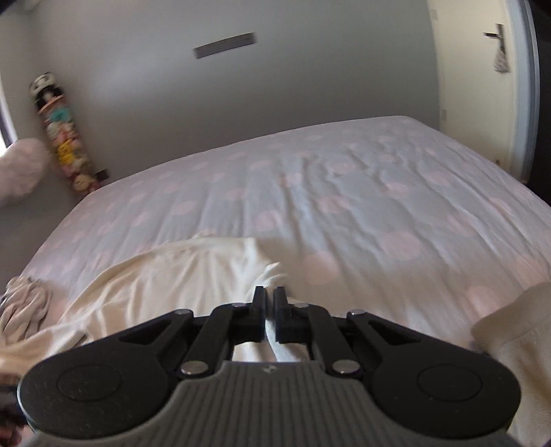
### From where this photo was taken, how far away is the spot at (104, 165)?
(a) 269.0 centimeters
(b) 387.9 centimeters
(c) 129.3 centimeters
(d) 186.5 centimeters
(d)

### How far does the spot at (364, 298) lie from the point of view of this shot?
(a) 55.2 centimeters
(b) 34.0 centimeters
(b)

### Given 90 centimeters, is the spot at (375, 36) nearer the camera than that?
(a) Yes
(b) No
(b)

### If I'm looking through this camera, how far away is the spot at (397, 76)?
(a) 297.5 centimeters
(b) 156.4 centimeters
(b)

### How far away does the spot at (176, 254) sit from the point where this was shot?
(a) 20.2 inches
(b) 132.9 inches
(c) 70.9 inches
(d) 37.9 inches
(a)

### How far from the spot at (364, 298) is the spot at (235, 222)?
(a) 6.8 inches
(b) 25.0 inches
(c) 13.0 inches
(c)

